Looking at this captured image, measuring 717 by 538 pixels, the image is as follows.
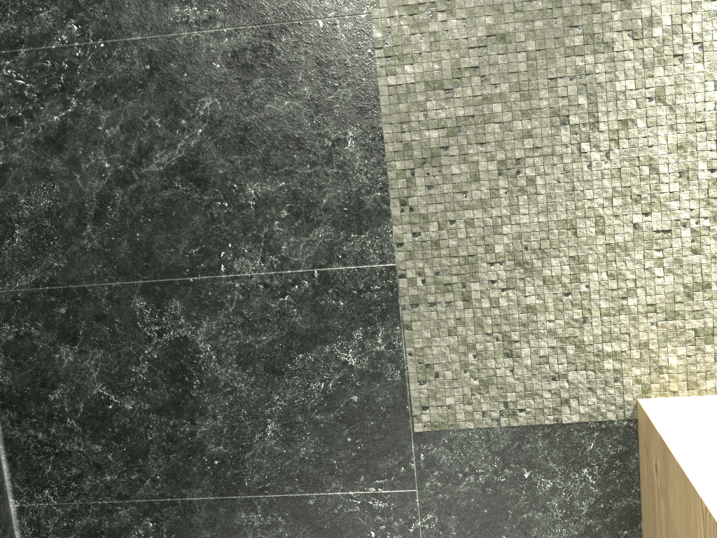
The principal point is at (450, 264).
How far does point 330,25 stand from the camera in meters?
1.34

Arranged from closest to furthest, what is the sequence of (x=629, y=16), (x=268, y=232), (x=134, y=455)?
1. (x=629, y=16)
2. (x=268, y=232)
3. (x=134, y=455)

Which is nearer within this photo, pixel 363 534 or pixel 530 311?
pixel 530 311

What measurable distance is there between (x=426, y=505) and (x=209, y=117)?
1.04 m

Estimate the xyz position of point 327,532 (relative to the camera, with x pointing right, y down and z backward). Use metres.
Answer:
(-0.30, 0.66, -1.50)

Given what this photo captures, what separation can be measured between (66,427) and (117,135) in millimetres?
734

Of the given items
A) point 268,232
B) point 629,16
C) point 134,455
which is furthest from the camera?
point 134,455

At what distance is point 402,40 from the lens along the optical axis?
1328mm

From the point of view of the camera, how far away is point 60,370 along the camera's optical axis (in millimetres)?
1496

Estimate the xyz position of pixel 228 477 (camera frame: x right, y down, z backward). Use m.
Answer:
(-0.54, 0.52, -1.50)

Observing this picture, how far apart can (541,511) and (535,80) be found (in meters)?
1.00

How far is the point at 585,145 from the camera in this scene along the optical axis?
133 centimetres

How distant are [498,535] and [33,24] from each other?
1598 millimetres

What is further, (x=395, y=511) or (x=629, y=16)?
(x=395, y=511)

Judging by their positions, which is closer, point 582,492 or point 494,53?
point 494,53

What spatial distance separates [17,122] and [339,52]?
0.78m

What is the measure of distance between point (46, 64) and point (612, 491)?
5.36ft

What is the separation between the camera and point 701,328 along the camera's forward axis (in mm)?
1366

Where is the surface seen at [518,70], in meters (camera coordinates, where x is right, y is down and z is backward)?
(0.15, -0.42, -1.32)

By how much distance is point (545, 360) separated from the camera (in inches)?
55.2

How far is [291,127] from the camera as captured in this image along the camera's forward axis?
54.1 inches

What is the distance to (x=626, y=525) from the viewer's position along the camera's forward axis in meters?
1.44

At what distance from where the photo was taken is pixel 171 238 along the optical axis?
1.43 m
